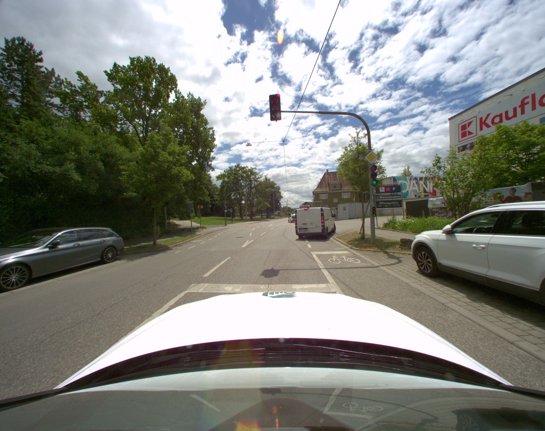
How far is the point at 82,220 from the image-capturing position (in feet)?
36.7

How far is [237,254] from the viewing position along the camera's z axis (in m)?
8.06

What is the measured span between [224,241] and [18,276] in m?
8.43

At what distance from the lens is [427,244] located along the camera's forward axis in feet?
14.9

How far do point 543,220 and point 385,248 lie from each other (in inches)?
204

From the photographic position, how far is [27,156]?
377 inches

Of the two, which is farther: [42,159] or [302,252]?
[42,159]

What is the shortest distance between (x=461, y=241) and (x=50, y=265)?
10284 mm

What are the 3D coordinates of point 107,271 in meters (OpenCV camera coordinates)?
(-5.53, 1.85, 6.69)

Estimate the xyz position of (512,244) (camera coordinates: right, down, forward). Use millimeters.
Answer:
(3314, 413, 2862)

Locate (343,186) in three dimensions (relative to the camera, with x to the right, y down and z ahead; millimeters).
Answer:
(16719, -6770, 50912)

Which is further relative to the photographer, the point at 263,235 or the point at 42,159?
the point at 263,235

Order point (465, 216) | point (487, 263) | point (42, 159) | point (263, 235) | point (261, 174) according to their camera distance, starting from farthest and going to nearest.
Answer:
point (261, 174)
point (263, 235)
point (42, 159)
point (465, 216)
point (487, 263)

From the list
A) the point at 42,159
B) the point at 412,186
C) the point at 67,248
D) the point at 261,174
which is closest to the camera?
the point at 67,248

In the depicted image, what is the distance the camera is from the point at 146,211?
1433 cm

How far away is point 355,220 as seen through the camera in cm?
2853

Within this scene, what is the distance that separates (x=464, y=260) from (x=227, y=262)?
5.90 meters

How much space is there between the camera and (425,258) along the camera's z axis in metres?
4.69

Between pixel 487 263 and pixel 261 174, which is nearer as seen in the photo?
pixel 487 263

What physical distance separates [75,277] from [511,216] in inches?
405

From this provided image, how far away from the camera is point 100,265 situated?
7.77 m

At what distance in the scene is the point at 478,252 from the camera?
3379mm

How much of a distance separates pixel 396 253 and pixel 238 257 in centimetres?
556
